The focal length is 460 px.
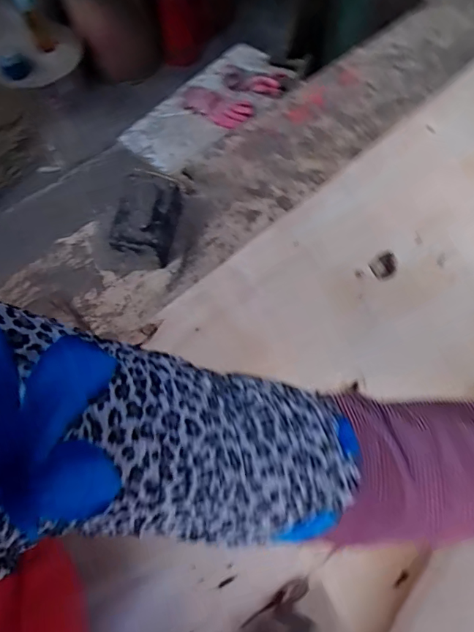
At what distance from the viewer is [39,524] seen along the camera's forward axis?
0.601ft

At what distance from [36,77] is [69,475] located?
2460 mm

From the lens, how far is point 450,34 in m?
0.80

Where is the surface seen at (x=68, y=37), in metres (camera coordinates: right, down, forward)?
(-0.737, -1.217, 2.024)

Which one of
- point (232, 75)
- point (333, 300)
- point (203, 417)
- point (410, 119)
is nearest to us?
point (203, 417)

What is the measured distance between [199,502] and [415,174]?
60.7cm

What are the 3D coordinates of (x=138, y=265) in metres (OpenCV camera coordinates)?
(-0.139, -0.072, 0.654)

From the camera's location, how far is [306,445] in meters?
0.23

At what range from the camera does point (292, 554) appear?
497 millimetres

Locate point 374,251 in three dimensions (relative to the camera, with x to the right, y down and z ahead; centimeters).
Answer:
(18.9, -8.9, 63.8)

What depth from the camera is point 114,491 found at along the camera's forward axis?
7.24 inches

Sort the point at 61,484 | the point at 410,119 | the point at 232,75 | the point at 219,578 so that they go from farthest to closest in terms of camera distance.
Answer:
1. the point at 232,75
2. the point at 410,119
3. the point at 219,578
4. the point at 61,484

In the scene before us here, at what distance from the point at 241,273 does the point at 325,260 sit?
0.12 m

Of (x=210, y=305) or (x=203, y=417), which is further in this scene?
(x=210, y=305)

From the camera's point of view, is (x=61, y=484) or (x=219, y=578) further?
(x=219, y=578)

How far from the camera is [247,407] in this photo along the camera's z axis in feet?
0.75

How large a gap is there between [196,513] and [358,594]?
372 millimetres

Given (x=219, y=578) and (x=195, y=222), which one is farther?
(x=195, y=222)

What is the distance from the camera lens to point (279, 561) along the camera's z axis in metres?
0.49

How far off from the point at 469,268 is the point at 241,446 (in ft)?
1.69

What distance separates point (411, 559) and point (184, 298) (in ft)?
1.33

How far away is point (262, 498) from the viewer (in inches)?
8.45

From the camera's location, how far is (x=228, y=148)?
736 mm
